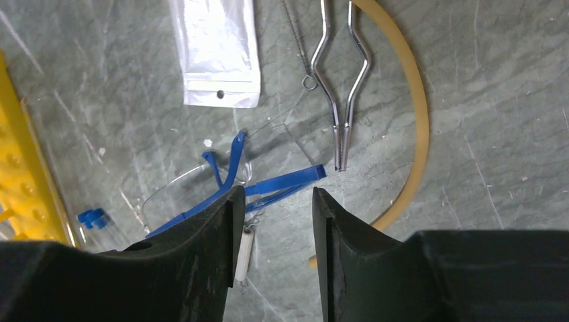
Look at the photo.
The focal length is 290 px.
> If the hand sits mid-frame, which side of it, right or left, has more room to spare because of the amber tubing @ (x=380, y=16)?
left
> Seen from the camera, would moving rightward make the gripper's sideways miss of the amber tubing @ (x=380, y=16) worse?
no
